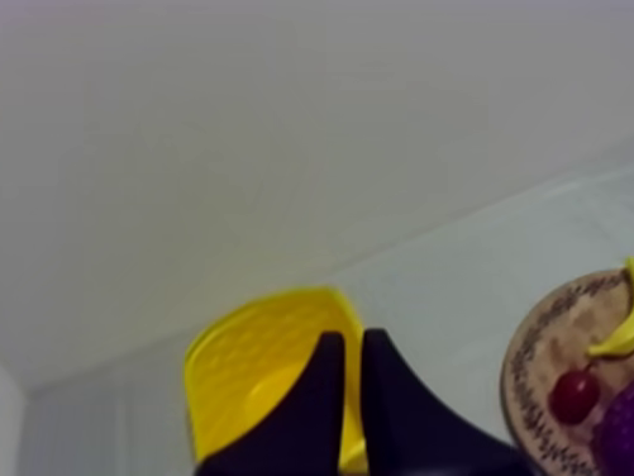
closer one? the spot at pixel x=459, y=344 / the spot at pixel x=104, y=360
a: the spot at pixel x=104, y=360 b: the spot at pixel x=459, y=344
b
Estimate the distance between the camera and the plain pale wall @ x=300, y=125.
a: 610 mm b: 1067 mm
a
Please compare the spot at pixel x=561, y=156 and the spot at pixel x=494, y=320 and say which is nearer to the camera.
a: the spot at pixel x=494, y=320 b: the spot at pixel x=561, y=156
a
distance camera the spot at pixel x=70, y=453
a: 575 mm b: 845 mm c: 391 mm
a
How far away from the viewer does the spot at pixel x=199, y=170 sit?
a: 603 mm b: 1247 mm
a
